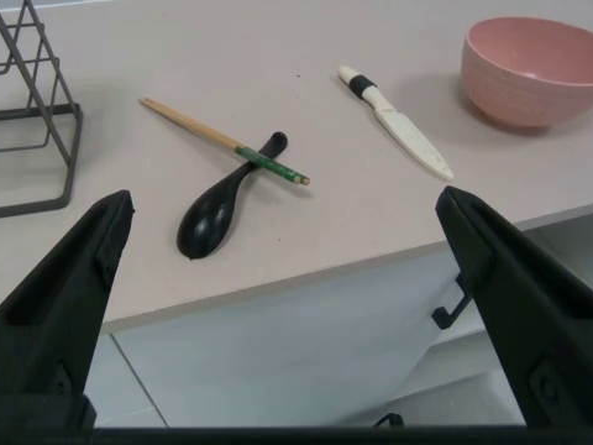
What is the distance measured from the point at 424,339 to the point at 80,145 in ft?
1.602

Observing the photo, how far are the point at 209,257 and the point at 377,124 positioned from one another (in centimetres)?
24.1

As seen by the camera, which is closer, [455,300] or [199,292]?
[199,292]

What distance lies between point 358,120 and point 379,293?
7.22 inches

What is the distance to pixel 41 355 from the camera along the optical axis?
0.223 feet

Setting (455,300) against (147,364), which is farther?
(455,300)

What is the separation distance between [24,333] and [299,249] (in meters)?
0.250

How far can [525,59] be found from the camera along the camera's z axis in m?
0.487

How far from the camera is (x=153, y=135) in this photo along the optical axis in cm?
40.5

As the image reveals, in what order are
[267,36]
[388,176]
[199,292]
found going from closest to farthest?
[199,292], [388,176], [267,36]

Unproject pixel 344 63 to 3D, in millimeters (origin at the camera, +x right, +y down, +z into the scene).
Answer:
(60, -204, 532)

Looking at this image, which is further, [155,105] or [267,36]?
[267,36]

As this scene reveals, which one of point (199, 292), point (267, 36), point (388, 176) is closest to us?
point (199, 292)

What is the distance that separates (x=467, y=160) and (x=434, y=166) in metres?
0.040

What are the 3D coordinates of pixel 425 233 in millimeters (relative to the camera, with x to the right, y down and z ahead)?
(102, 9, 335)

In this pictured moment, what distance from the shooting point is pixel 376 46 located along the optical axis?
0.570m

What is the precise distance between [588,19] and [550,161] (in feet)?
1.353

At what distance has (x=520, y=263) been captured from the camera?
0.324 feet

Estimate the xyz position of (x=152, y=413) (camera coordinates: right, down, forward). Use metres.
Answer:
(-0.164, 0.217, 0.442)

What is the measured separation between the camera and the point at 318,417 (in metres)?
0.703

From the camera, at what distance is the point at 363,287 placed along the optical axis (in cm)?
37.2

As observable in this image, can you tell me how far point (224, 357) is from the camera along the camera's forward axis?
38.8 centimetres

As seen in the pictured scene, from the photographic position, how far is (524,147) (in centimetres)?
42.5
